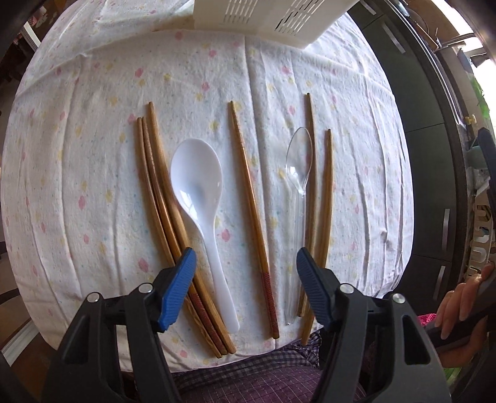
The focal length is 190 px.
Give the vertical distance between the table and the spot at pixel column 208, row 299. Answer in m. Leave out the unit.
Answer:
0.000
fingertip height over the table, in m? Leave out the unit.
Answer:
0.020
